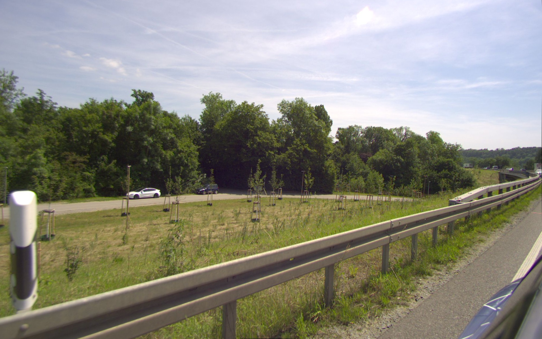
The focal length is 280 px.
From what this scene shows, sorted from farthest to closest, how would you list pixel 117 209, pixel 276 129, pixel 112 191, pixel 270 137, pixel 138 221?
1. pixel 276 129
2. pixel 270 137
3. pixel 112 191
4. pixel 117 209
5. pixel 138 221

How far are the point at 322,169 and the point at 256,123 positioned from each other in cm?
1679

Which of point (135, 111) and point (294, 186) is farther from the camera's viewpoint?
point (294, 186)

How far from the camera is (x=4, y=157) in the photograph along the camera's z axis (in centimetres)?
3232

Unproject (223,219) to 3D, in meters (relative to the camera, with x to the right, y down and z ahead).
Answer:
(-3.63, 4.24, 23.24)

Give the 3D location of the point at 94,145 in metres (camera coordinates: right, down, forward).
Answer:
(-23.73, -2.68, 38.55)

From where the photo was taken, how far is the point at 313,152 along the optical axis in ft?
199

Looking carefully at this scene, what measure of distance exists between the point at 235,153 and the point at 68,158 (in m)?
27.8

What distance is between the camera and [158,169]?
140 ft

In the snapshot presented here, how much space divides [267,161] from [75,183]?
34482 mm

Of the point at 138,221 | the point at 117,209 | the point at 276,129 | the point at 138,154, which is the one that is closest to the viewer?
the point at 138,221

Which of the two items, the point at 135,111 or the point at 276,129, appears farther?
the point at 276,129

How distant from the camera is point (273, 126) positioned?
5689cm

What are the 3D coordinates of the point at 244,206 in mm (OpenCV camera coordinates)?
(-2771, 4795, 34609)

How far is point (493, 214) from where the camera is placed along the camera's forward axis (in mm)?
9064

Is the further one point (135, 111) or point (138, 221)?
point (135, 111)

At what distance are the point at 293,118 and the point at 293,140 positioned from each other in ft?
16.0

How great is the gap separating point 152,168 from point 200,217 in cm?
2176

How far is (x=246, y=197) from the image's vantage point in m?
47.9

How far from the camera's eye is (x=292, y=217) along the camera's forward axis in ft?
89.1

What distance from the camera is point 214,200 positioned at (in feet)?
137

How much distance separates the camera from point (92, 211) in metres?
29.7

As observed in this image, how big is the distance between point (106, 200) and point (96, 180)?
436 centimetres
